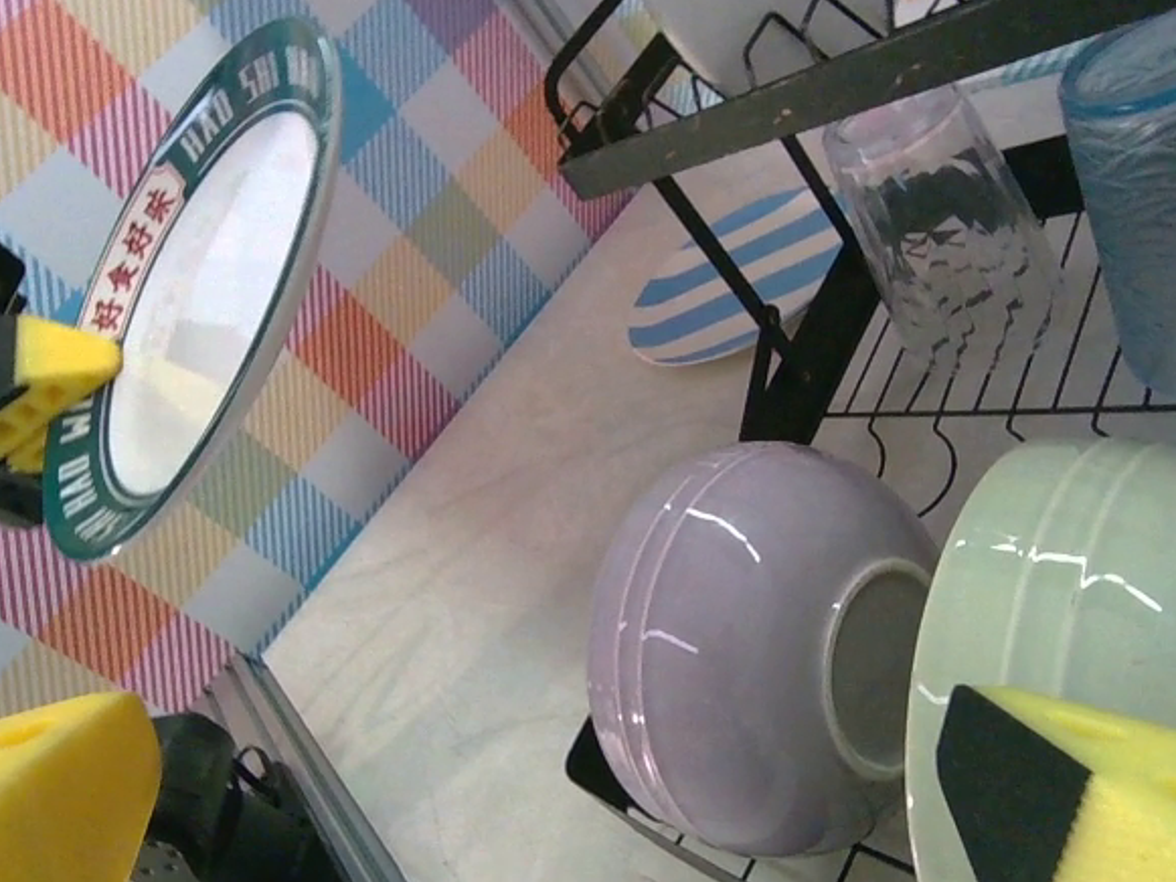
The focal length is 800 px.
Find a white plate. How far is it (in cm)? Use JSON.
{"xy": [205, 268], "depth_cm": 31.3}
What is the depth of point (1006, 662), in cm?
17.7
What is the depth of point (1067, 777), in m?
0.07
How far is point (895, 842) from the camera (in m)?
0.31
